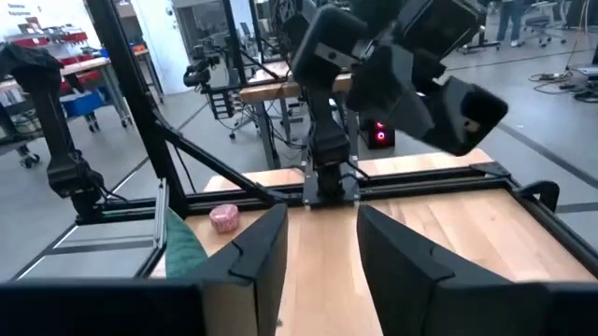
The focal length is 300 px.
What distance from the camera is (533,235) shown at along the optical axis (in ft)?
1.661

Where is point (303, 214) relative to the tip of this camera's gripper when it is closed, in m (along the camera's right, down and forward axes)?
(0.002, 0.087, 0.554)

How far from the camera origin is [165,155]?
2.144 ft

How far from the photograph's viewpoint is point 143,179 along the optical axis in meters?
2.966

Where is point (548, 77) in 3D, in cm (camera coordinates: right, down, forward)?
(306.5, -107.3, 367.0)

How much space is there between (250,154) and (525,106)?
9.328 ft

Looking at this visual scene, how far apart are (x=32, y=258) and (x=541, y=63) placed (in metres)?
6.082

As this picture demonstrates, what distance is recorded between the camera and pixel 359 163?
82.8 centimetres

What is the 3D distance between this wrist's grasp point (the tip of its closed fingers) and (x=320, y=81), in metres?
0.167

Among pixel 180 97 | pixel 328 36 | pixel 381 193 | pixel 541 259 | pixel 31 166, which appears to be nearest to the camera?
pixel 328 36

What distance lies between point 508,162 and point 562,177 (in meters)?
0.328

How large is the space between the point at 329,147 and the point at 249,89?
143.2 centimetres

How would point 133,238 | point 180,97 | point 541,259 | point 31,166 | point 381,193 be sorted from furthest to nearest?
point 180,97 > point 31,166 > point 133,238 > point 381,193 > point 541,259

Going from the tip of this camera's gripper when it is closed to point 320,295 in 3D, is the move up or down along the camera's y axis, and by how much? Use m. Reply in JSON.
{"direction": "down", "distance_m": 0.182}

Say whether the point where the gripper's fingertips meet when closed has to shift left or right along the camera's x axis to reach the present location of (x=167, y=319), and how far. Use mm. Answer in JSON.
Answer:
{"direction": "left", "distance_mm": 26}

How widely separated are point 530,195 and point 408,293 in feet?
2.140

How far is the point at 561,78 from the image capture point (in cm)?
348.5

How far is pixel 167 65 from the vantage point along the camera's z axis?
16.990 ft

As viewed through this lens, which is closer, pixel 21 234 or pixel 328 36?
pixel 328 36

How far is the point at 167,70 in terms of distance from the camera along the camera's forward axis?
5213mm

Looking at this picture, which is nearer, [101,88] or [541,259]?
[541,259]

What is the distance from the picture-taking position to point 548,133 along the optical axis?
2.516 metres

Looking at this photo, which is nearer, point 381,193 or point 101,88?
point 381,193

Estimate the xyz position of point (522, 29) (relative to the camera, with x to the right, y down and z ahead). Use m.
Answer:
(3.903, -2.367, 5.215)

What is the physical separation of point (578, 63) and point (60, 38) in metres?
7.131

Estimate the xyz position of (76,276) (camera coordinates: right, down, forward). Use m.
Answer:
(-1.362, 0.683, 1.852)

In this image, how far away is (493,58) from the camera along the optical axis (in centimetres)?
493.1
